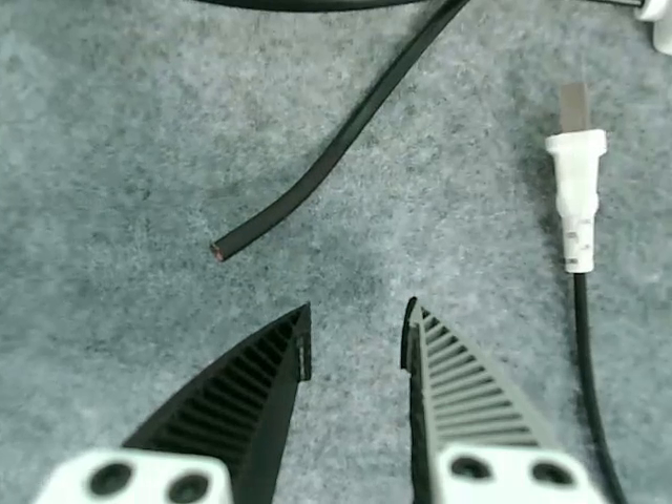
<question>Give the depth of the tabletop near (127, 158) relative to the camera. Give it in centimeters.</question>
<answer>14 cm.</answer>
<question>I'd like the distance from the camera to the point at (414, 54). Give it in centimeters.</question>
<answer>15 cm.</answer>
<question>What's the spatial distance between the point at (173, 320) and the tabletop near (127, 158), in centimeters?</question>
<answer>5 cm.</answer>
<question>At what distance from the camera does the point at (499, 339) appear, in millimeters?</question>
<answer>139 mm.</answer>
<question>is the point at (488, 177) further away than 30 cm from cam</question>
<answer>No.</answer>
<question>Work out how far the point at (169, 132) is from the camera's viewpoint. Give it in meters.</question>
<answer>0.14 m.</answer>
